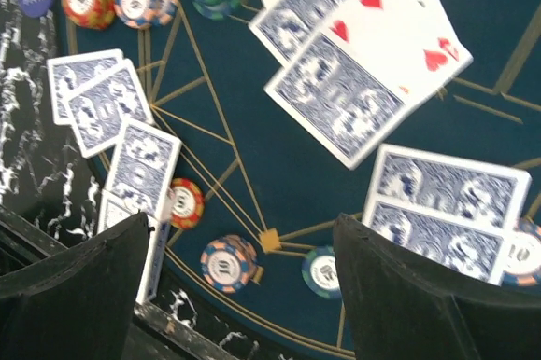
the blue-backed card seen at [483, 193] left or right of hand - right
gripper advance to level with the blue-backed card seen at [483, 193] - 6 centimetres
